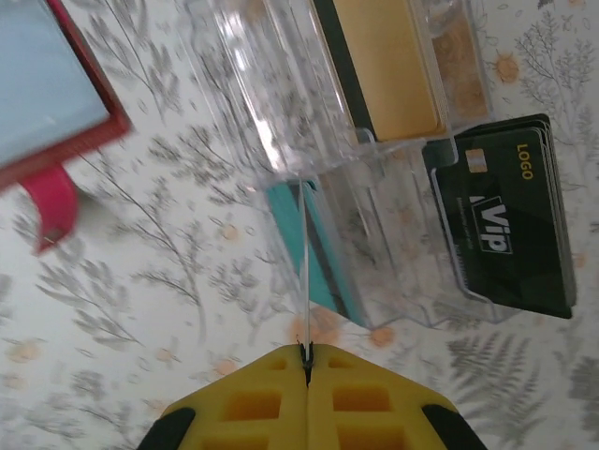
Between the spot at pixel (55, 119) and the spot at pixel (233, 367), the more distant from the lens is the spot at pixel (233, 367).
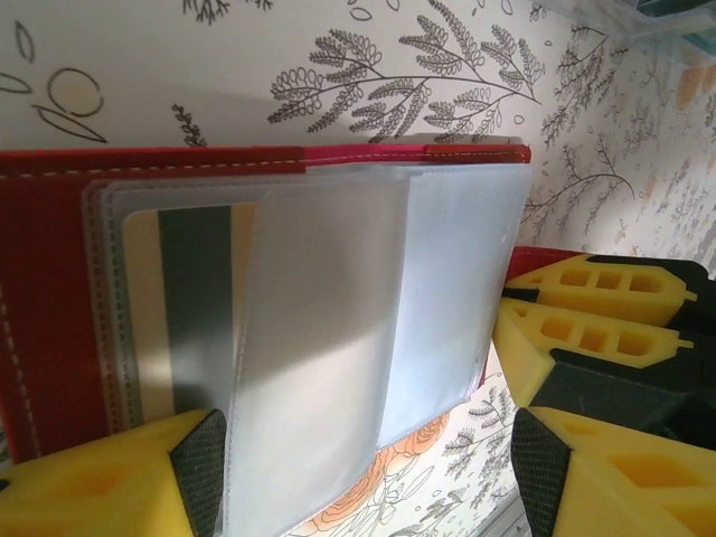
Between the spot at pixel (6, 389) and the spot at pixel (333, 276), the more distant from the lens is the spot at pixel (333, 276).
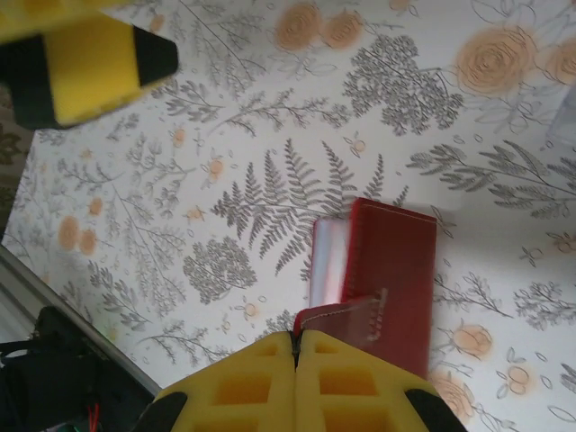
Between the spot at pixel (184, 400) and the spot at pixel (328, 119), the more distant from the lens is the spot at pixel (328, 119).
